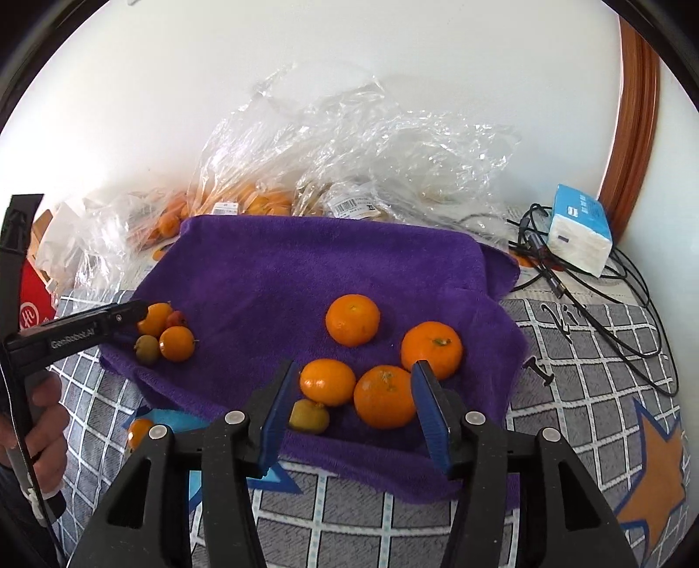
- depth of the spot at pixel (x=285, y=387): 3.6 inches.
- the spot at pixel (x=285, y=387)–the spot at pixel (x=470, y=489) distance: 2.8 inches.
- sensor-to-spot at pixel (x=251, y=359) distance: 7.9 inches.
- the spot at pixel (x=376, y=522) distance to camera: 4.8 inches.
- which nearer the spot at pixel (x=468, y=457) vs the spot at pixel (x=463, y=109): The spot at pixel (x=468, y=457).
